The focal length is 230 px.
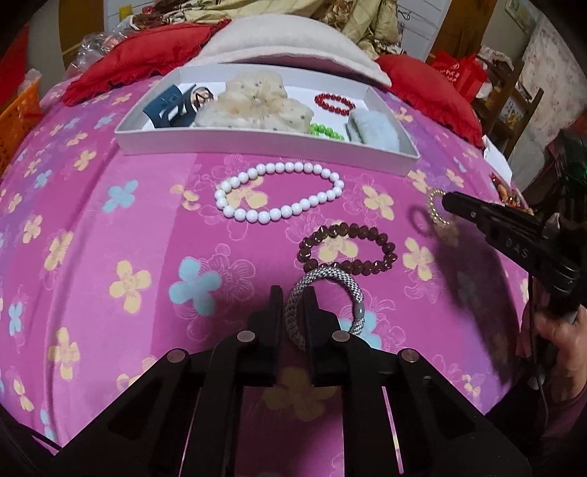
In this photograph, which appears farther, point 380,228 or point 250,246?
point 380,228

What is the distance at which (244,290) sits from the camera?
14.7 centimetres

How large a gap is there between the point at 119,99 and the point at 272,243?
1.303 feet

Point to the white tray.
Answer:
(264, 149)

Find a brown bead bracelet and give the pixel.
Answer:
(349, 250)

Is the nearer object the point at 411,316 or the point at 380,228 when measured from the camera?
the point at 411,316

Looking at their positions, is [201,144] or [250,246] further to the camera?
[201,144]

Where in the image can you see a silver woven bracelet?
(347,284)

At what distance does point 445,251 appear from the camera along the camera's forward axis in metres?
0.197

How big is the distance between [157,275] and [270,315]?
0.097 m

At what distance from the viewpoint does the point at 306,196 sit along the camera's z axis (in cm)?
19.8

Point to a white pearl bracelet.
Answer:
(279, 198)

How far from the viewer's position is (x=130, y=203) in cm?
16.3

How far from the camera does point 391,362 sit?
68 mm

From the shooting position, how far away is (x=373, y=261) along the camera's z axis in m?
0.175

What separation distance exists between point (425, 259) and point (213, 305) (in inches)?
7.36

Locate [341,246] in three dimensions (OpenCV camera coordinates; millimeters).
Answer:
(41, 5, 177)

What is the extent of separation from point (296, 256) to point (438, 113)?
51.9 centimetres

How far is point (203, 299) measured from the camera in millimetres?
139

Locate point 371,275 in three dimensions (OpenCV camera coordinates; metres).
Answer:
(0.063, 0.027, 0.169)

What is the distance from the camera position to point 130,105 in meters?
0.246
